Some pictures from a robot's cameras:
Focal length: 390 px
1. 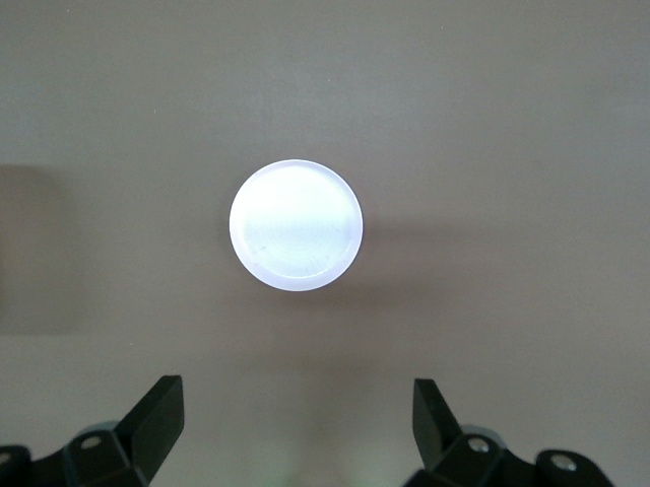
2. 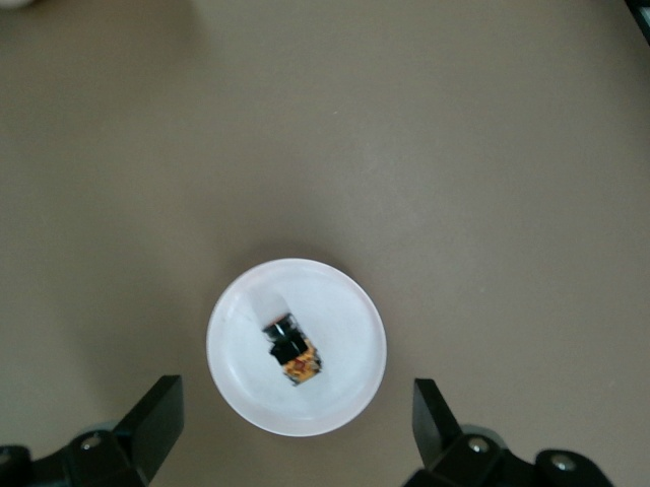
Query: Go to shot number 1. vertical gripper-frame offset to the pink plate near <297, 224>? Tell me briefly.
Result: 43 millimetres up in the wrist view.
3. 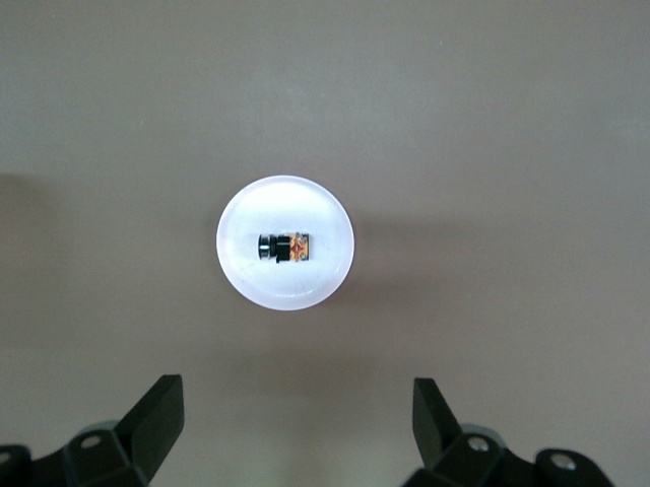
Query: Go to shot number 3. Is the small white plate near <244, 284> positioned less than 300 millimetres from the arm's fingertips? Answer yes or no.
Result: No
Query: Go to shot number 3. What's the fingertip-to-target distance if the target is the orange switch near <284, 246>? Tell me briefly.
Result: It measures 360 millimetres.
